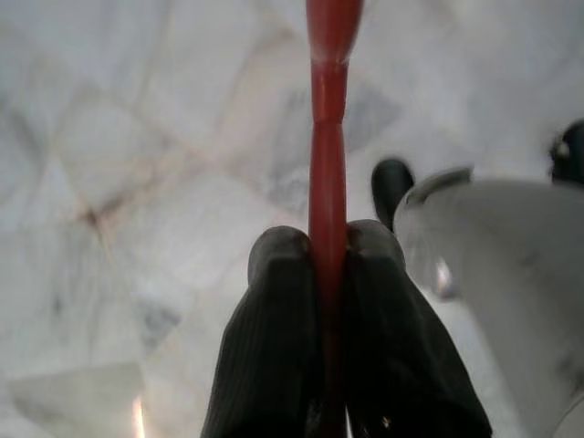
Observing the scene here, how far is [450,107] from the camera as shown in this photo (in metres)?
0.59

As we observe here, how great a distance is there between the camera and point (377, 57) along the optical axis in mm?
584

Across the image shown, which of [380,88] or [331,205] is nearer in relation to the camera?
[331,205]

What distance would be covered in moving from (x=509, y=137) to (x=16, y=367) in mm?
1039

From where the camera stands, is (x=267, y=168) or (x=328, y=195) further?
(x=267, y=168)

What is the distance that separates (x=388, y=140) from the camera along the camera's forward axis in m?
0.60

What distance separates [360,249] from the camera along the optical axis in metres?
0.08

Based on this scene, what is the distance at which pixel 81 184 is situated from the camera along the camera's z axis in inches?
26.81

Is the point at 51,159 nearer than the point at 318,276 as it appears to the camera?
No

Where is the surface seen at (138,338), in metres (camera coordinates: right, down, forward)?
(-0.305, 0.231, 0.716)

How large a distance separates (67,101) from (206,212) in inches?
12.55

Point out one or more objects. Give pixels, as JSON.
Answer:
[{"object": "hanger", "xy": [328, 109]}]

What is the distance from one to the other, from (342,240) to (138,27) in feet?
2.25

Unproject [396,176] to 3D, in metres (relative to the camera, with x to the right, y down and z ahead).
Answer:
(0.161, -0.068, 0.604)

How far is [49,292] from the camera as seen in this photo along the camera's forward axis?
28.47 inches

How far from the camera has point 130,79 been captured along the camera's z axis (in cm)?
63.7

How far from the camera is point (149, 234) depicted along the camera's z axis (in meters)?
0.68

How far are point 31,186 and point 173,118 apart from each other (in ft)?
1.02
